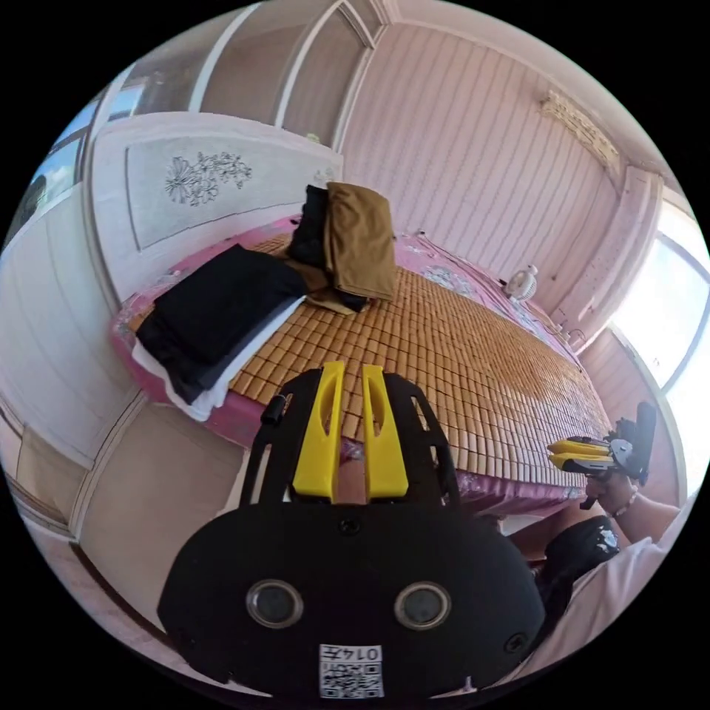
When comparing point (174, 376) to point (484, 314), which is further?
point (484, 314)

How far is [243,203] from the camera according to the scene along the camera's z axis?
661 millimetres

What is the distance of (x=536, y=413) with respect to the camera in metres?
0.480

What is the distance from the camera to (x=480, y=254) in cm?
166.5

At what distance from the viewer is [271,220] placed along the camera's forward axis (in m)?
0.899

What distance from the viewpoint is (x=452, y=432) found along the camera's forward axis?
1.182 ft

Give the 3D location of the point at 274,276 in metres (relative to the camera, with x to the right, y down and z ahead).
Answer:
(-0.178, -0.185, 0.406)

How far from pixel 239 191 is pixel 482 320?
1.153 metres

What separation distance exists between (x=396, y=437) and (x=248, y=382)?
1.053ft

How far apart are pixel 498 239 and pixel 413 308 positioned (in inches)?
69.46

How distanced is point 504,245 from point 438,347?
6.266ft

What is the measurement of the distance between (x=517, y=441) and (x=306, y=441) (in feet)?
1.731

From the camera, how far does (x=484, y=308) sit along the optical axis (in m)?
0.894

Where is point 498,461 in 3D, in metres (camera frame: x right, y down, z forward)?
(0.288, 0.200, 0.339)

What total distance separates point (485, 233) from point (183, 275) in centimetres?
224.8

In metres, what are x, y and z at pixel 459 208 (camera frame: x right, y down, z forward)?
(0.929, -1.392, 1.442)

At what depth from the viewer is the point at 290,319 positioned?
0.458 meters

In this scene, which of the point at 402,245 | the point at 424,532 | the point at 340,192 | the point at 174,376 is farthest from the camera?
the point at 402,245

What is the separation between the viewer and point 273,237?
80.2cm

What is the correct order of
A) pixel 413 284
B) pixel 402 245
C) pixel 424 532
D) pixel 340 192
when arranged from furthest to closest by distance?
1. pixel 402 245
2. pixel 413 284
3. pixel 340 192
4. pixel 424 532

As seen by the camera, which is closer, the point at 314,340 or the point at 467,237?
the point at 314,340

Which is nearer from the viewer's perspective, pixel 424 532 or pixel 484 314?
pixel 424 532

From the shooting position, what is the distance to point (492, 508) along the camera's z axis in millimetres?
353
